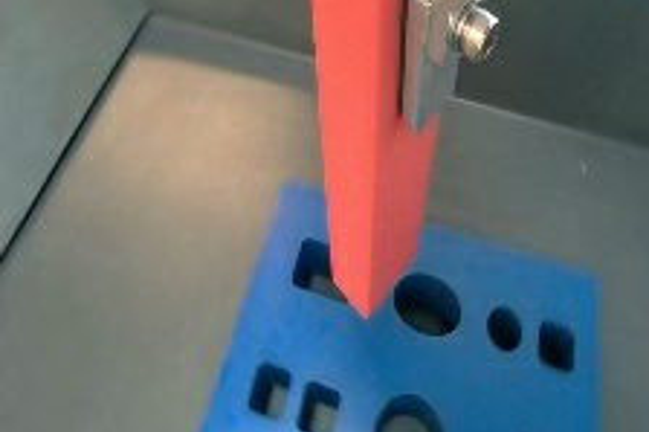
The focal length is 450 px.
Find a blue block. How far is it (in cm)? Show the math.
Location: (467, 401)
Opposite edges: (227, 358), (595, 358)
Apparent size = 595 - 227 = 368 px
Real size ≈ 23.4 cm
Distance from the camera = focal length · real size / apparent size = 450 · 23.4 / 368 = 28.6 cm
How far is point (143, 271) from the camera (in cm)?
36.9
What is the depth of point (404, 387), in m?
0.28
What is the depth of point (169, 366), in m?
0.34
